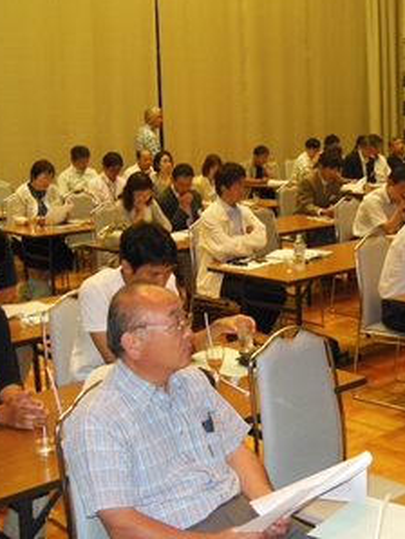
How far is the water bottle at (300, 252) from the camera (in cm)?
583.3
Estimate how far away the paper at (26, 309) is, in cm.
454.9
